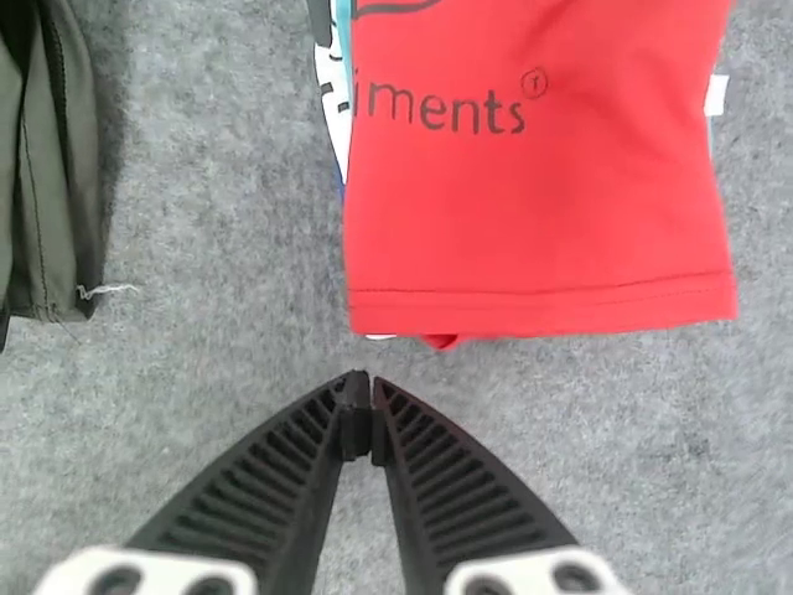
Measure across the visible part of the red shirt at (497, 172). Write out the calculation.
Real size ~ 13.8 cm
Opposite edges: (342, 175), (712, 168)
Size in the image = sqrt((712 - 342)**2 + (175 - 168)**2) = 370 px
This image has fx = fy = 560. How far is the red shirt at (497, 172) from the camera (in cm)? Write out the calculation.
Distance from the camera = focal length * real size / size in the image = 560 * 13.8 / 370 = 20.9 cm
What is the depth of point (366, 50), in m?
0.20
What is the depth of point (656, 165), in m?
0.21
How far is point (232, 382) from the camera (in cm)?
26.6
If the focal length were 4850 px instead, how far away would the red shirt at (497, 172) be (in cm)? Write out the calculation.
Distance from the camera = focal length * real size / size in the image = 4850 * 13.8 / 370 = 180.9 cm
